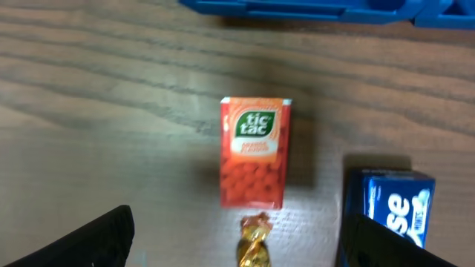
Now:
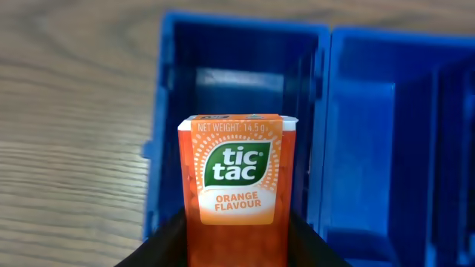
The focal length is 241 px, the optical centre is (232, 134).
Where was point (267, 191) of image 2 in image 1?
moved
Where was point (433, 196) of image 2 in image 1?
out of view
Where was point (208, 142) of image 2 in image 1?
moved
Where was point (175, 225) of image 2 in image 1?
on the gripper
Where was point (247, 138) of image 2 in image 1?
moved
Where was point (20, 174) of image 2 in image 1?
out of view
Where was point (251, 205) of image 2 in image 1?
moved
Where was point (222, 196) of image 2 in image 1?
moved
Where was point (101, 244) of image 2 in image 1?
[85, 38]
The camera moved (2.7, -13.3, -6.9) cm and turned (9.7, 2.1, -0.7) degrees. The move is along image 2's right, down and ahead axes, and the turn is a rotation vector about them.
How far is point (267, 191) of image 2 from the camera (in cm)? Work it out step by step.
In image 1: it moved, so can't triangulate
Estimated depth ≈ 7.7 cm
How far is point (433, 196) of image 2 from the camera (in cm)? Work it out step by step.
In image 1: out of view, so can't triangulate
Estimated depth ≈ 17.4 cm
